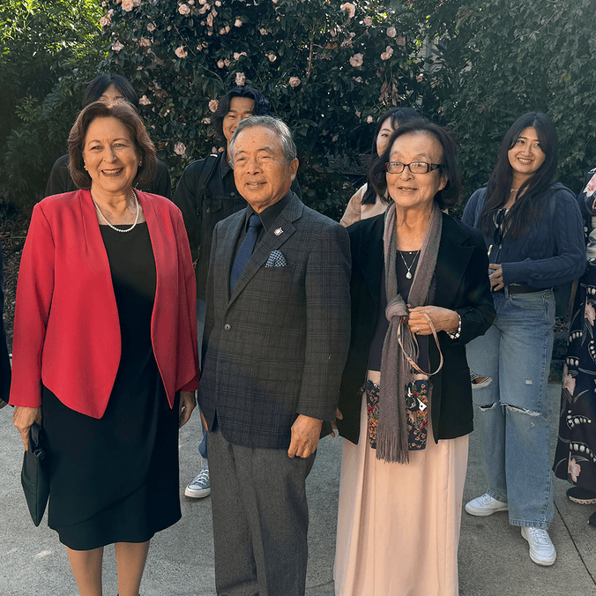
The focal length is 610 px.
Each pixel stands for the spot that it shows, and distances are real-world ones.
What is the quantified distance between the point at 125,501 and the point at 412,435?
1.12 metres

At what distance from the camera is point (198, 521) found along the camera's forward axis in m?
3.25

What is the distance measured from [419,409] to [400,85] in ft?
15.4

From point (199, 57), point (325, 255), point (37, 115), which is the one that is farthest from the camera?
point (37, 115)

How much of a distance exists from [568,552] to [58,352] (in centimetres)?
257

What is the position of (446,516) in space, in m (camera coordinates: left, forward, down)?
(-0.58, 2.38, 0.85)

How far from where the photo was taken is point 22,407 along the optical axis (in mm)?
2195

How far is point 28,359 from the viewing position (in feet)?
7.11

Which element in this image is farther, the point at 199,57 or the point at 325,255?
the point at 199,57

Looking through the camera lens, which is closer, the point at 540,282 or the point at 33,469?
the point at 33,469

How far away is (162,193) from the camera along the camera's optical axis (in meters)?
3.33

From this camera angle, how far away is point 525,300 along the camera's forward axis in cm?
298

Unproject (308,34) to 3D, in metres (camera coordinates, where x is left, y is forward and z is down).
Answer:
(-0.09, 5.70, -2.46)

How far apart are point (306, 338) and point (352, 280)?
38cm

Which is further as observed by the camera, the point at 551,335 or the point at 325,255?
the point at 551,335

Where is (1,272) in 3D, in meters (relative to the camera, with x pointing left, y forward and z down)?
(1.07, 2.21, -0.09)

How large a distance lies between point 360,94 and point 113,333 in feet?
14.8

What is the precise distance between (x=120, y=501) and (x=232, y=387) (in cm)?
65

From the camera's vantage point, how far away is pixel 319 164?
616 centimetres

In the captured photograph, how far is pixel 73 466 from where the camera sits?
87.9 inches

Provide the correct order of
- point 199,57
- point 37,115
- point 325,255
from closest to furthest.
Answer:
point 325,255 → point 199,57 → point 37,115

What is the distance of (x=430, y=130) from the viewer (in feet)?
7.40

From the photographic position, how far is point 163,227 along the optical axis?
2.37 meters
